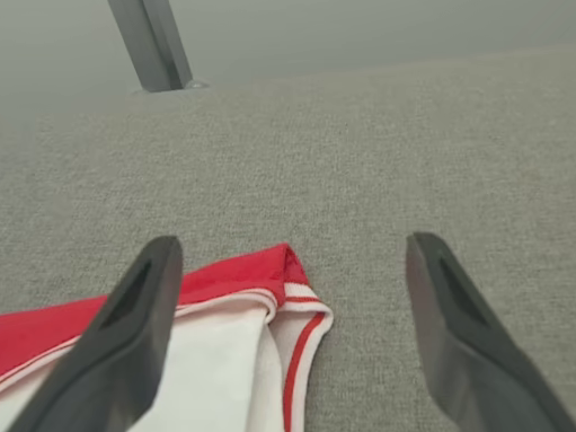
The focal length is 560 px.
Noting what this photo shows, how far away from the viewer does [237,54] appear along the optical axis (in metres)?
0.674

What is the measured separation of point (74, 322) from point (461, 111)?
22.5cm

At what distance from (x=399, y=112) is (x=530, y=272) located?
140 mm

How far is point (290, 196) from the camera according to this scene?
26.4 centimetres

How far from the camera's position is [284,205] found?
25.9 cm

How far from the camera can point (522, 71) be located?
33.8 cm

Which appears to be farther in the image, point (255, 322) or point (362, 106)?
point (362, 106)

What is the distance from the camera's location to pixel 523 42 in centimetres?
61.6

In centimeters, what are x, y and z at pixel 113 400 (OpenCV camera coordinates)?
(-2.3, 2.5, 7.5)

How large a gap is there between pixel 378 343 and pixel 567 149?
5.71 inches

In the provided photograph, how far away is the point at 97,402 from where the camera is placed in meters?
0.072

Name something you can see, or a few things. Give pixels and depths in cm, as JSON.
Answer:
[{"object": "white side panel", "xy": [195, 414], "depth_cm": 17.0}]

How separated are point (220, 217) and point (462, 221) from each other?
10.8 cm

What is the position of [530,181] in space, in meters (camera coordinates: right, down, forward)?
(0.109, -0.016, 0.250)

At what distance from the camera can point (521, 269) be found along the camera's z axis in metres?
0.210

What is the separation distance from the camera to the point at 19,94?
0.739m

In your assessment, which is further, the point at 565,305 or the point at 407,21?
the point at 407,21
